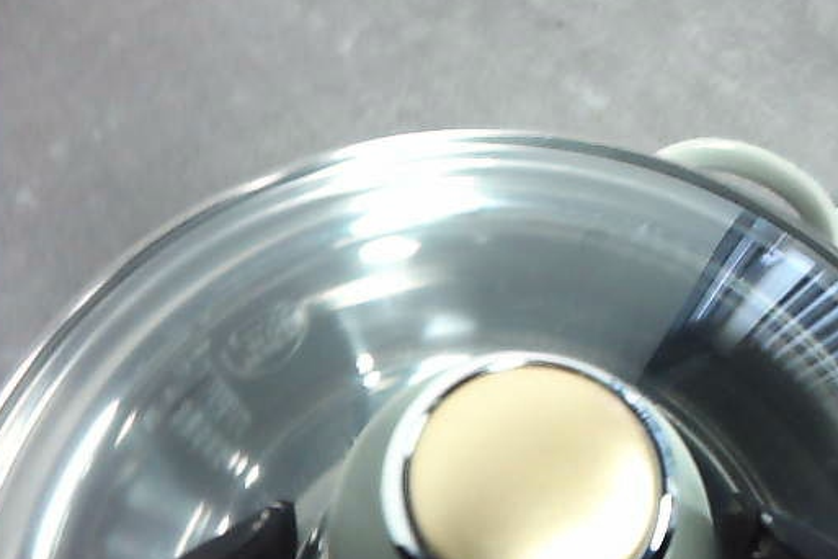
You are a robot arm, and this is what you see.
Q1. Lateral offset direction of the lid at pixel x=211, y=386 relative to the TCP: left or right?
A1. left

